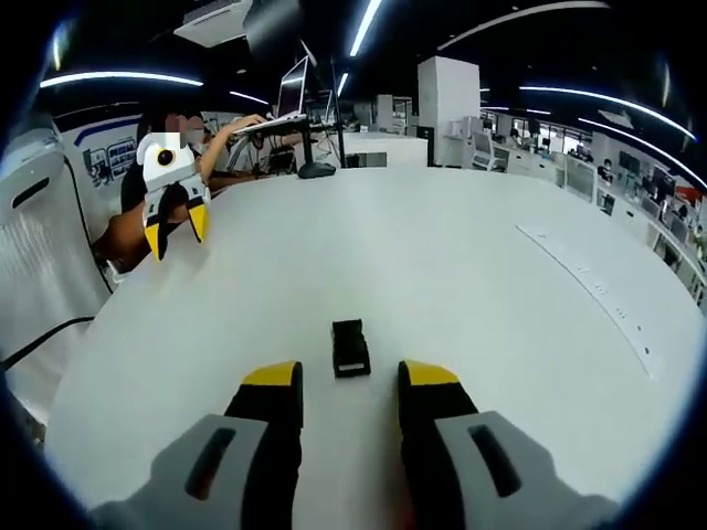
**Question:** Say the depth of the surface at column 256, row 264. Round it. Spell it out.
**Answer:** twenty-three centimetres

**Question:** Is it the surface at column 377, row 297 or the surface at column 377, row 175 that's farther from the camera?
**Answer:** the surface at column 377, row 175

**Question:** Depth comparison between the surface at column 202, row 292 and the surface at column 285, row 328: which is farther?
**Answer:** the surface at column 202, row 292

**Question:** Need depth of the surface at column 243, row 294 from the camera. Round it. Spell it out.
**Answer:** nineteen centimetres

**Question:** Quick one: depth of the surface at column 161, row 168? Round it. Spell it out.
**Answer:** twenty-one centimetres

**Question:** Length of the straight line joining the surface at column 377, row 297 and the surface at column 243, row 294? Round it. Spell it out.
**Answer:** twelve centimetres

